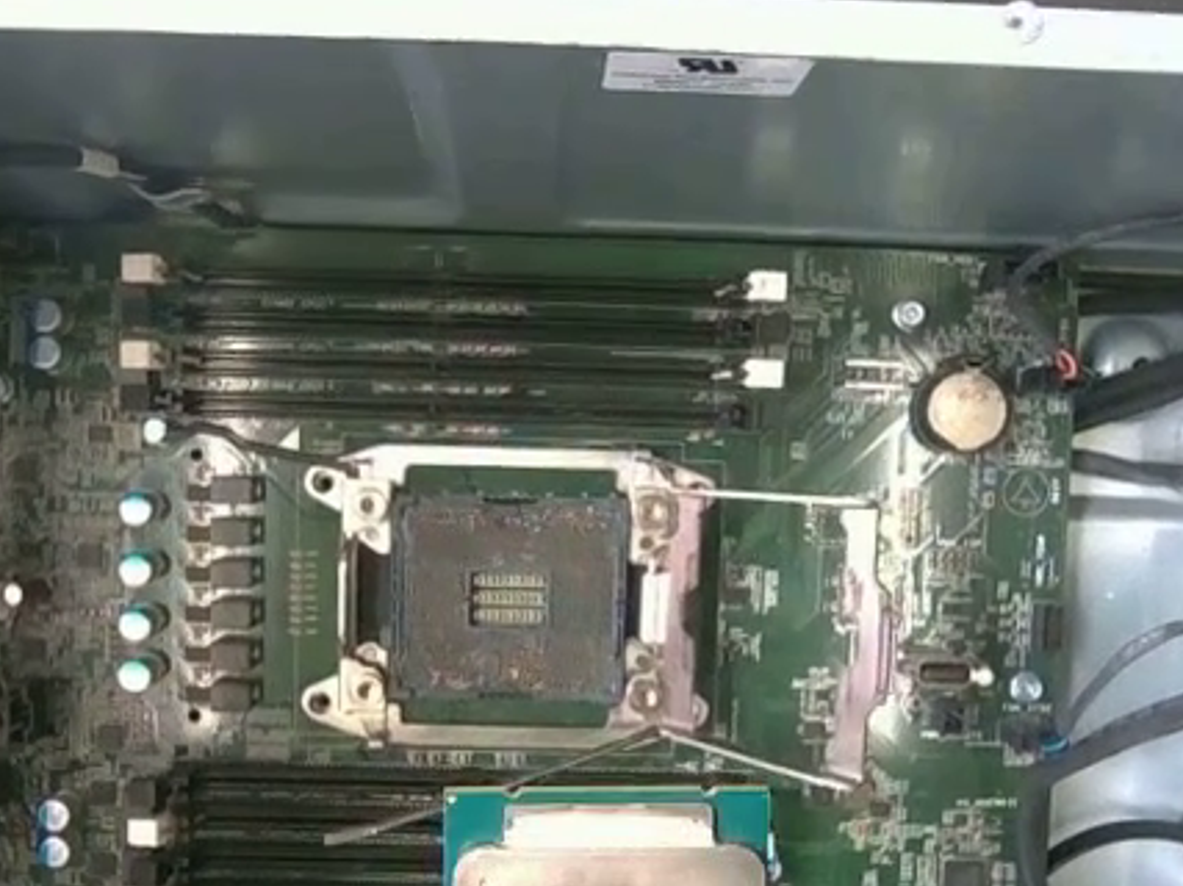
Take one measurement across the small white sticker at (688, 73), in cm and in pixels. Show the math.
Physical span ≈ 3.0 cm
Opposite edges: (605, 70), (804, 79)
Span in the image = √((804 − 605)² + (79 − 70)²) = 199 px
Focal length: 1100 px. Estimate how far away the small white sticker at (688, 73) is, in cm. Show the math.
Distance from the camera = focal length × physical span ÷ span in the image = 1100 × 3.0 ÷ 199 = 16.6 cm
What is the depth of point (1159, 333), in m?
0.296
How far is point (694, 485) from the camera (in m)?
0.280
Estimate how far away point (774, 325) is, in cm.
26.2
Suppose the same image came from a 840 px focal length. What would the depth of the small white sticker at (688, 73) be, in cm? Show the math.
Distance from the camera = focal length × physical span ÷ span in the image = 840 × 3.0 ÷ 199 = 12.7 cm
